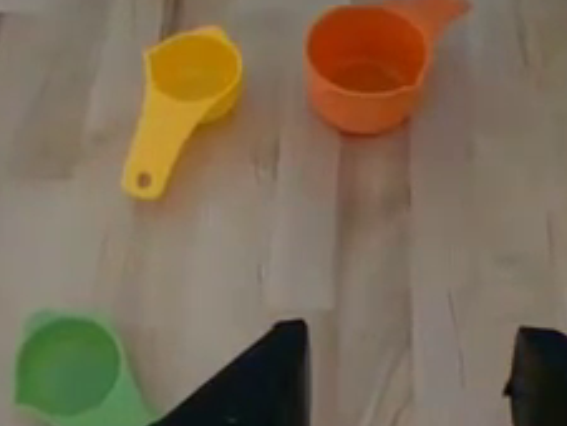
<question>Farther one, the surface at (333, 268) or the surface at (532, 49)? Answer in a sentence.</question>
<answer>Depth comparison of the surface at (333, 268) and the surface at (532, 49): the farther is the surface at (532, 49).</answer>
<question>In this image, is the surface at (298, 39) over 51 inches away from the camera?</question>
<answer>No</answer>
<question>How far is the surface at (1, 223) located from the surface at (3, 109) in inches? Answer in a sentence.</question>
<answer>The segment joining the surface at (1, 223) and the surface at (3, 109) has a length of 3.8 inches.</answer>
